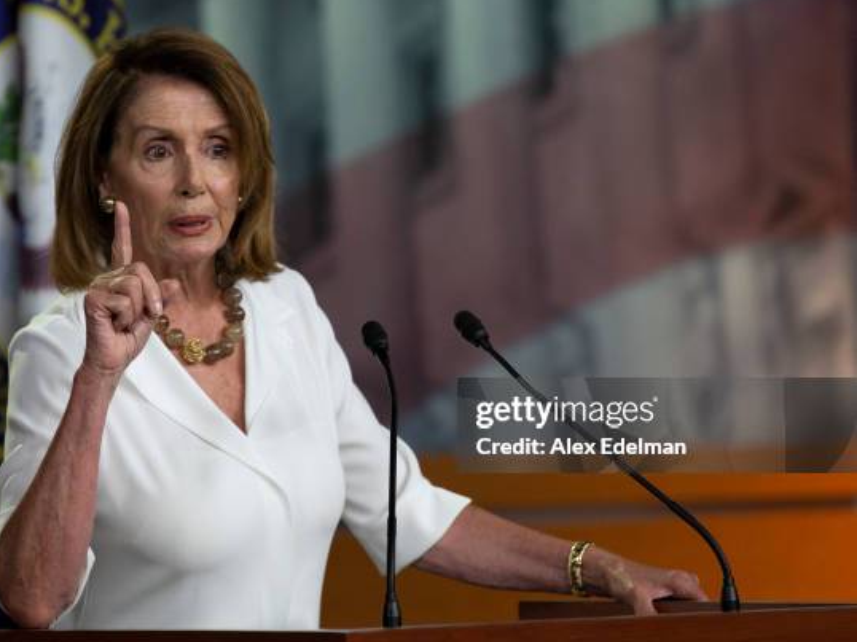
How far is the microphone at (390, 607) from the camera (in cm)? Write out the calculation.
Opposite edges: (377, 321), (398, 627)
Actual span across the view: about 29.5 cm
Apparent span = sqrt((398 - 377)^2 + (627 - 321)^2) = 307 px
Focal length: about 10130 px
Depth = focal length * actual span / apparent span = 10130 * 29.5 / 307 = 973.4 cm
